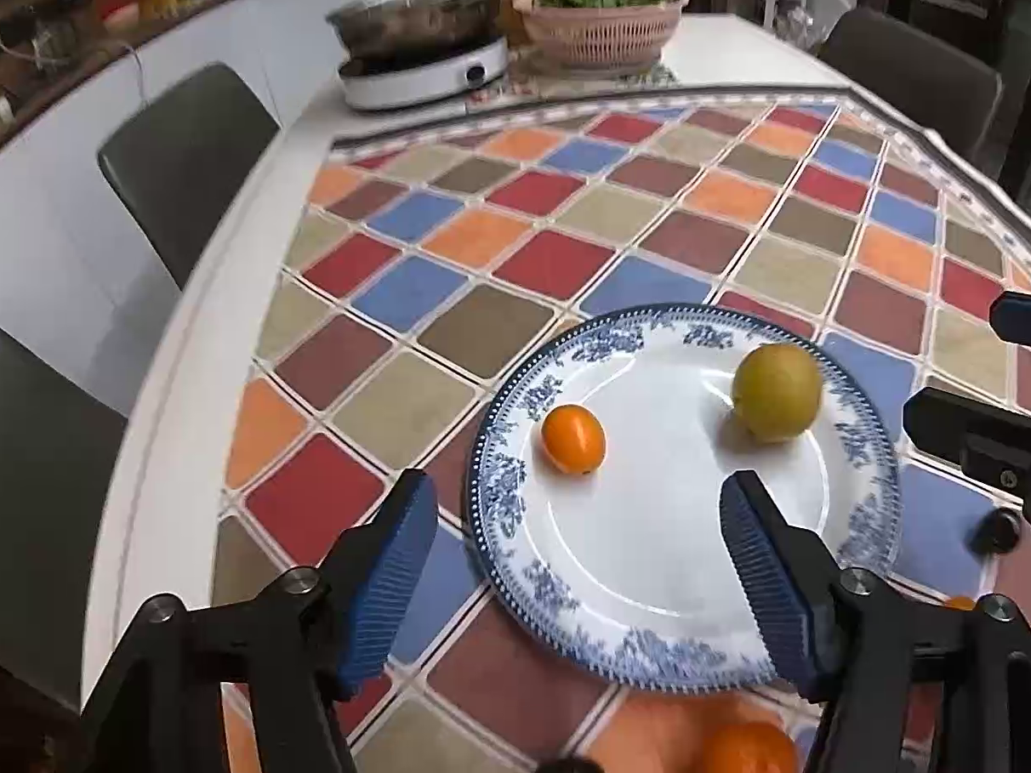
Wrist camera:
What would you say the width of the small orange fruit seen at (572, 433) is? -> Around 1.2 inches
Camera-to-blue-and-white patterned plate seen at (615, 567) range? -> Around 8.7 inches
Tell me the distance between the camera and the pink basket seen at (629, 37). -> Around 23.0 inches
